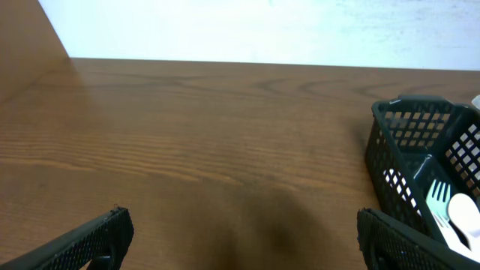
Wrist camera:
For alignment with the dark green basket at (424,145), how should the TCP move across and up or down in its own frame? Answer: It's 0.260 meters right and 0.092 meters down in the gripper's frame.
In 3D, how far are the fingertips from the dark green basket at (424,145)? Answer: approx 0.361 meters
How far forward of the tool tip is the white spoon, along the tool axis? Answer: 0.137 meters.
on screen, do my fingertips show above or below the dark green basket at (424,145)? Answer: The fingertips appear below the dark green basket at (424,145) in the frame.
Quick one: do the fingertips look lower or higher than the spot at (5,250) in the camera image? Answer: In the camera image, the fingertips appear higher than the spot at (5,250).
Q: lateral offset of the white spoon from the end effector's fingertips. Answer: From here, 0.253 meters right.
